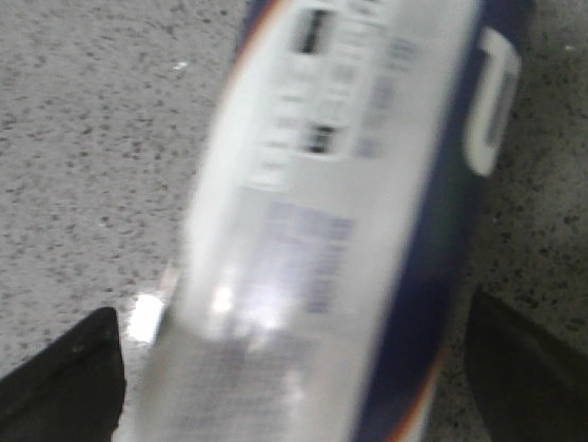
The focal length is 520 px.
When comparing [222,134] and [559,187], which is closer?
[222,134]

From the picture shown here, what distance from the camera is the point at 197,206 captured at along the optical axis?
12.0 centimetres

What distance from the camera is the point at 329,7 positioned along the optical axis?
0.109 metres

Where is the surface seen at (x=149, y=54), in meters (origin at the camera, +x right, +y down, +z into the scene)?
(-0.056, -0.064, 0.198)

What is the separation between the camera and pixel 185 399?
111 millimetres

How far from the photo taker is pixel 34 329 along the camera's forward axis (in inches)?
7.86

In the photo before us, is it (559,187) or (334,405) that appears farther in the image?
(559,187)

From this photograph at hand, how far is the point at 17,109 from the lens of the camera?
0.684ft

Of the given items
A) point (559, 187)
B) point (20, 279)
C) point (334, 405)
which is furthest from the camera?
point (20, 279)

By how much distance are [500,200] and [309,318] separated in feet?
0.301

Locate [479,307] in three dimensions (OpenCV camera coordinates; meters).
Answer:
(0.038, 0.018, 0.110)

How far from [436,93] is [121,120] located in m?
0.133

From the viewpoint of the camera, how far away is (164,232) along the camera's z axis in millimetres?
191

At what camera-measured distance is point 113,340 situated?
108 millimetres

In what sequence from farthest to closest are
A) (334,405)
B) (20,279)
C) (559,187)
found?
(20,279) → (559,187) → (334,405)

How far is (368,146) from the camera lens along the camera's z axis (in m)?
0.106

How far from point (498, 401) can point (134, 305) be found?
132mm

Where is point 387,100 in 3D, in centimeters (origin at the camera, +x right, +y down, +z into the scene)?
(1.9, -2.5, 10.6)

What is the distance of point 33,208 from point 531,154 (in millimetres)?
182

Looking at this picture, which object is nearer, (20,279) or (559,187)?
(559,187)

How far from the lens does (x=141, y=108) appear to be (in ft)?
0.645

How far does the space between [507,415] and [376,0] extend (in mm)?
85

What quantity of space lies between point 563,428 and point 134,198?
0.514 ft
